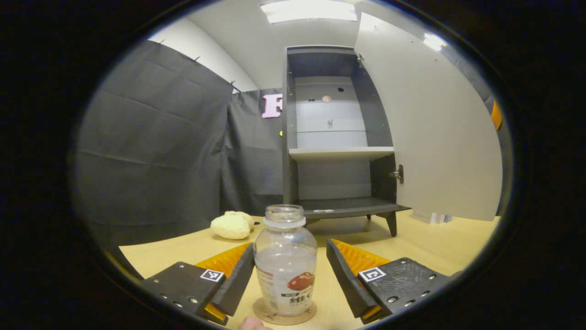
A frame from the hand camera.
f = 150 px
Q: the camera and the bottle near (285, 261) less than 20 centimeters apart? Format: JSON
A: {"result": true}
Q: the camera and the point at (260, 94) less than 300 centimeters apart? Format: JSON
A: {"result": true}
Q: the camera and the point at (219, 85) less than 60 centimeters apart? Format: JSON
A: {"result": false}
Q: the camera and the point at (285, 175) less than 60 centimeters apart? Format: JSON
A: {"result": true}
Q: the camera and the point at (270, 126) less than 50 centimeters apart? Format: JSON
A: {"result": false}
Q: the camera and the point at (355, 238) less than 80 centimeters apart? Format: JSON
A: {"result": true}
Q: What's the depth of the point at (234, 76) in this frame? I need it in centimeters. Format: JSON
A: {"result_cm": 179.0}
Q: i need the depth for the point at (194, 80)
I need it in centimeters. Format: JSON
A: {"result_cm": 81.3}
